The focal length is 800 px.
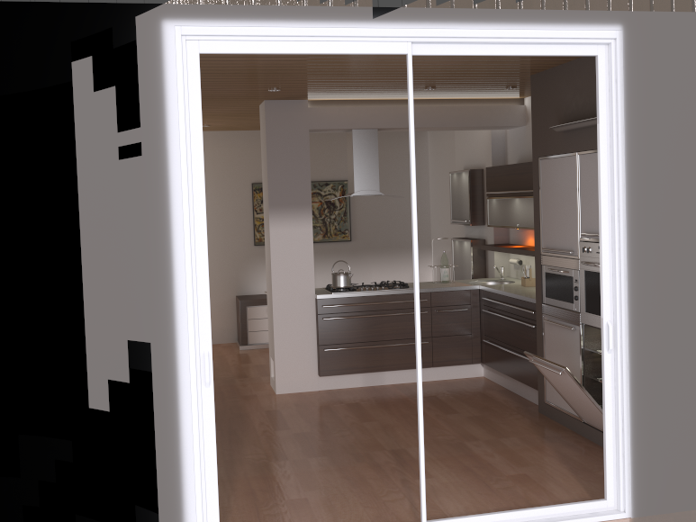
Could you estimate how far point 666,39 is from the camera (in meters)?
4.23

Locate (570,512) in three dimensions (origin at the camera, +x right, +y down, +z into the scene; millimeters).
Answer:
(1191, 1348, 4341)

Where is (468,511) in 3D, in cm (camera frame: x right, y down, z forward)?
(67, 140, 452)

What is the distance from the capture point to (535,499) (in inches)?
184

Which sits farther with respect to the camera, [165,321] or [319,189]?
[319,189]

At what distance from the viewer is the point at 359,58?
524cm

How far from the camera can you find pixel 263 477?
5.18m

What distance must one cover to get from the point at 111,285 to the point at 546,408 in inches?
155

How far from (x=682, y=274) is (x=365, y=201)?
6.41 meters

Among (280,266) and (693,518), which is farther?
(280,266)

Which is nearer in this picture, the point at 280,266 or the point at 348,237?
the point at 280,266

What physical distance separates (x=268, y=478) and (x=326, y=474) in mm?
371

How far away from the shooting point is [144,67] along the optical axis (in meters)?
3.64

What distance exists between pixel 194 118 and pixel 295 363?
4.03 meters

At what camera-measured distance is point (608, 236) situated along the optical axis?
14.1 ft

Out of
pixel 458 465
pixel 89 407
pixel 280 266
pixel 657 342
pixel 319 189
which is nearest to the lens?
pixel 89 407

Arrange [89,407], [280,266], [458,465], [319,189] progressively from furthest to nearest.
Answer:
[319,189] > [280,266] > [458,465] > [89,407]

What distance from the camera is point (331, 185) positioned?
10358 millimetres

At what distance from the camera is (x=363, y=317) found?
7421mm

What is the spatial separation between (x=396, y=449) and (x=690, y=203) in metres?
2.59

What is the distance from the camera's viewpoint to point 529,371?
6723 millimetres

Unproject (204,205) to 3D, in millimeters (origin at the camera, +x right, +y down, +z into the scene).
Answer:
(-680, -263, 3774)

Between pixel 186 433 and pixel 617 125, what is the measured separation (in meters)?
2.70
